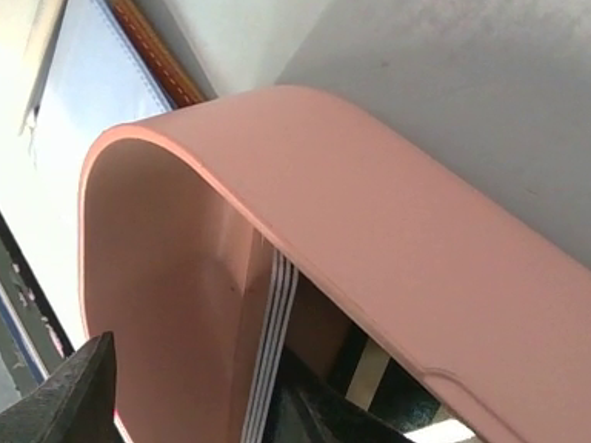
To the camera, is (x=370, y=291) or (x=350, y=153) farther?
(x=350, y=153)

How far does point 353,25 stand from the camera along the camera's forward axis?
0.128m

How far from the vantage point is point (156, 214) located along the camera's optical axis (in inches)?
5.99

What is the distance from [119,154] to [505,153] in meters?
0.068

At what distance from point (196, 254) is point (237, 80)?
0.145 ft

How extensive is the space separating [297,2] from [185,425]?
103 mm

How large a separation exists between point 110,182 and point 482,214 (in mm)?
72

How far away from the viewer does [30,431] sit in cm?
8.3

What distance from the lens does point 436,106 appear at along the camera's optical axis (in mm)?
122

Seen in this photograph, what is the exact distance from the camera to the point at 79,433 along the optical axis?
9.0 centimetres

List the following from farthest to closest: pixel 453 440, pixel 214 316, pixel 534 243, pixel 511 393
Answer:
1. pixel 214 316
2. pixel 453 440
3. pixel 534 243
4. pixel 511 393

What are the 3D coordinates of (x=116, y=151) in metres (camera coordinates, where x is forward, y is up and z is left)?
(0.124, 0.013, 0.034)

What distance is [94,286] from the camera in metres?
0.154

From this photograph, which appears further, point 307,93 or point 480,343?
point 307,93

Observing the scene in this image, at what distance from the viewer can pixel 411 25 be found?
12.0 centimetres

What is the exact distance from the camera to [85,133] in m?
0.201

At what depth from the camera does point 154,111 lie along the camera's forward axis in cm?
16.8

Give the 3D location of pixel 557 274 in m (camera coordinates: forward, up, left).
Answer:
(0.101, -0.008, -0.037)

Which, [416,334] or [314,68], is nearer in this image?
[416,334]

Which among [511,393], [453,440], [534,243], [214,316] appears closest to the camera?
[511,393]

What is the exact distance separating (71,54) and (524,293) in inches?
5.87

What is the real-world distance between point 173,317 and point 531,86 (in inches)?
3.98

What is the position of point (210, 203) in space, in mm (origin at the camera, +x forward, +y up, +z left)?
(162, 4, 21)
